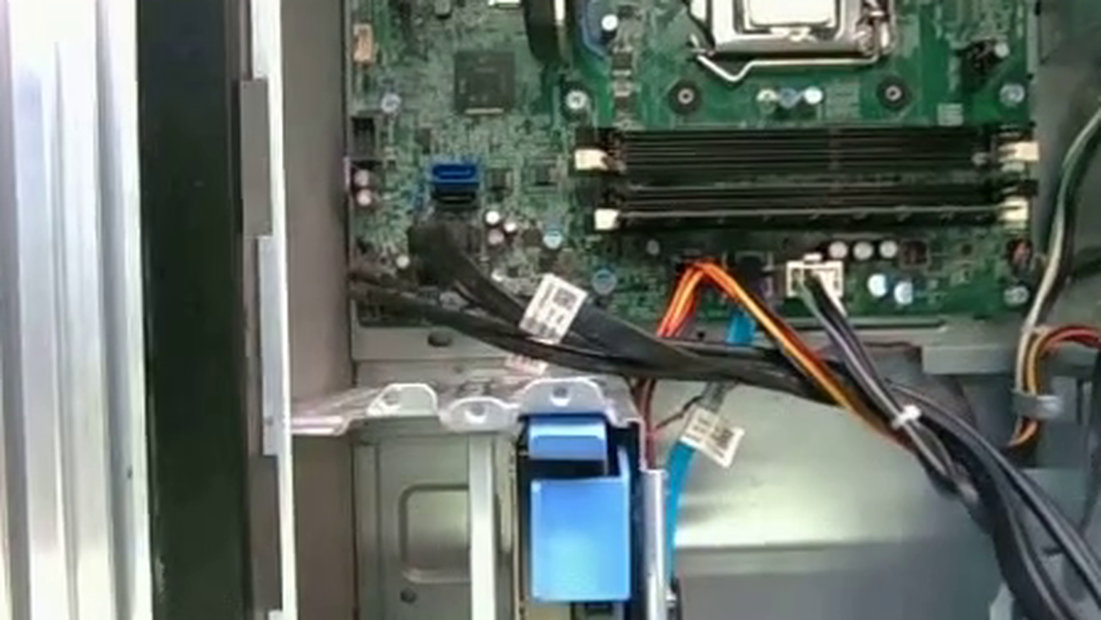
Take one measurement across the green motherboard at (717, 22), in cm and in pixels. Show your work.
Real size ≈ 24.3 cm
Opposite edges: (350, 26), (1025, 19)
Apparent size = √((1025 − 350)² + (26 − 19)²) = 675 px
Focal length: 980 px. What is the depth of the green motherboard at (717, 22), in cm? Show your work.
Depth = focal length × real size / apparent size = 980 × 24.3 / 675 = 35.3 cm
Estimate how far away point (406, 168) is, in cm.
34.7
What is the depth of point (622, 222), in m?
0.334
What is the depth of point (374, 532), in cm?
36.1
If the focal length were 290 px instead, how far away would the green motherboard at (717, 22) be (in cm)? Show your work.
Depth = focal length × real size / apparent size = 290 × 24.3 / 675 = 10.4 cm
